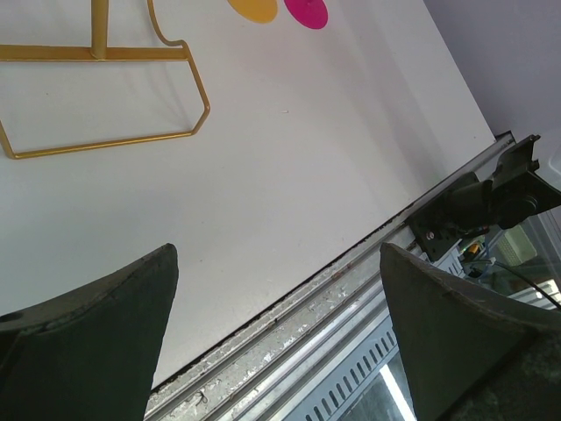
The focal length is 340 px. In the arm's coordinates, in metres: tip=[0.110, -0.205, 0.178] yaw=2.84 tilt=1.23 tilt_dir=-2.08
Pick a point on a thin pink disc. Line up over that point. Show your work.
Thin pink disc: at (302, 13)
Where the gripper would land: (179, 284)
Offset right in the picture ≈ 0.138 m
Offset up in the picture ≈ 0.370 m
Picture right, in the arm's axes = (cos(yaw), sin(yaw)) = (cos(2.84), sin(2.84)) = (-0.955, 0.297)
Picture up, in the arm's axes = (-sin(yaw), cos(yaw)) = (-0.297, -0.955)
Move = offset right * picture right + offset up * picture up = 0.138 * (-0.955, 0.297) + 0.370 * (-0.297, -0.955) = (-0.242, -0.312) m
Target = tip + move = (0.110, -0.205) + (-0.242, -0.312) = (-0.132, -0.517) m
Length of the move = sqrt((-0.242)^2 + (-0.312)^2) = 0.395 m
Lined up already (within 0.02 m)? 0.395 >= 0.02, so no
